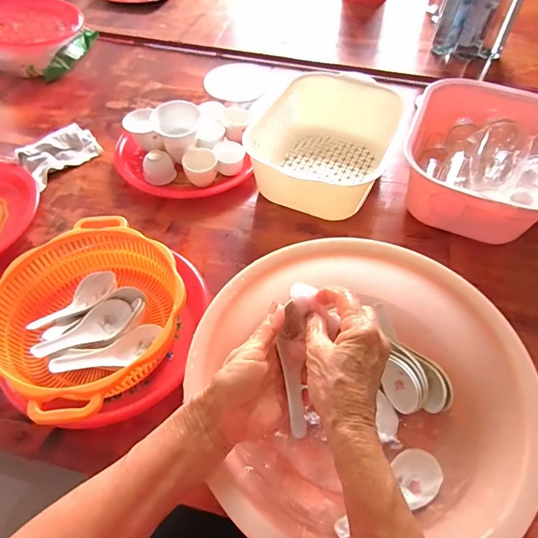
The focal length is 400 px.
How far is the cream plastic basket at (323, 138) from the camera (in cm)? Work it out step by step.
Opposite edges: (348, 74), (295, 210)
Real span parallel to the image plane ≈ 25.0 cm
Apparent span = √((348 - 295)² + (210 - 74)²) = 146 px
Distance = focal length · real span / apparent span = 400 · 25.0 / 146 = 68.5 cm
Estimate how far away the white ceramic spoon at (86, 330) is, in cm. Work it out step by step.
Opposite edges: (37, 358), (125, 302)
Real span parallel to the image plane ≈ 12.5 cm
Apparent span = √((125 - 37)² + (358 - 302)²) = 104 px
Distance = focal length · real span / apparent span = 400 · 12.5 / 104 = 48.1 cm
